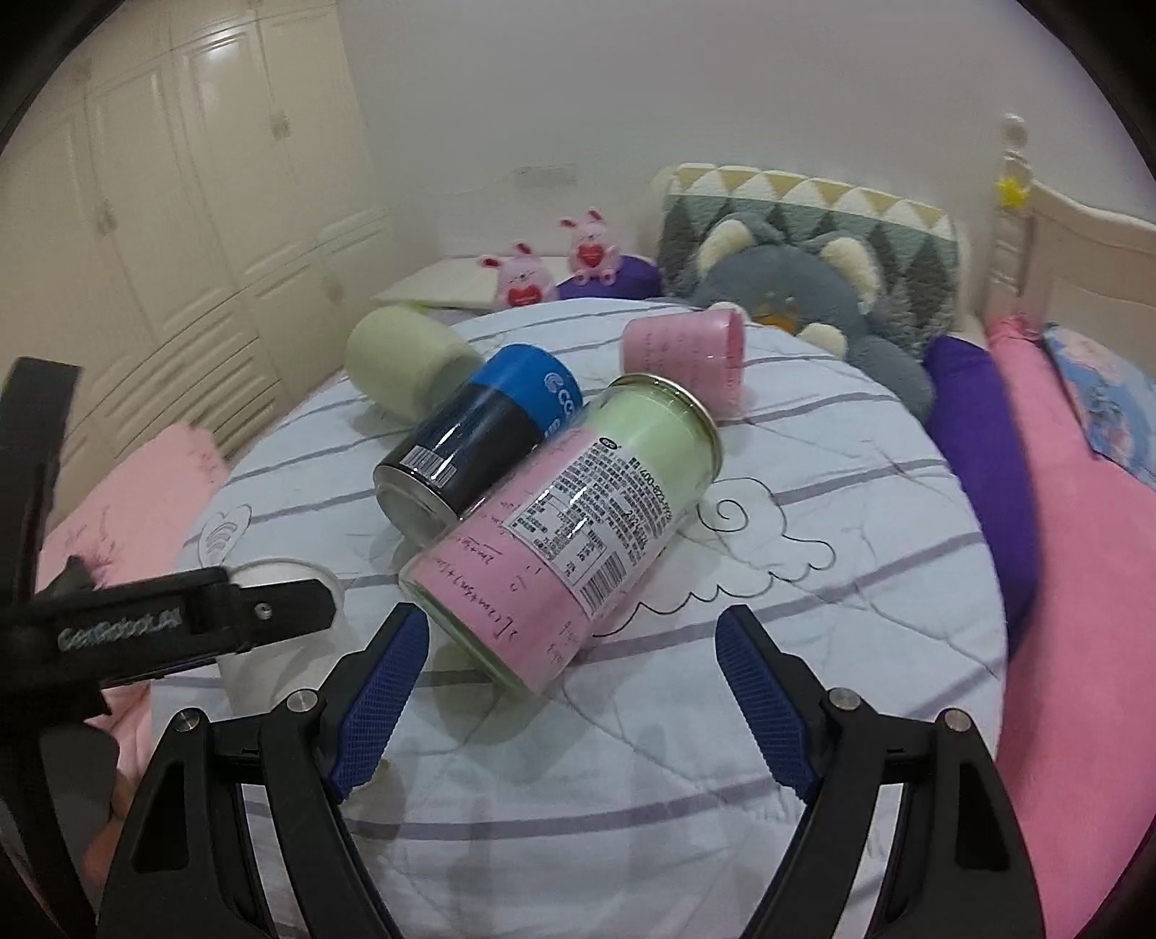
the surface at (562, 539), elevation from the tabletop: 55 millimetres
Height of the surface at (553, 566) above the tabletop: 53 millimetres
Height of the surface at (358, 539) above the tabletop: 0 millimetres
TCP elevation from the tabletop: 47 millimetres
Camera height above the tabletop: 164 millimetres
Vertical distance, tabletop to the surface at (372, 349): 58 millimetres
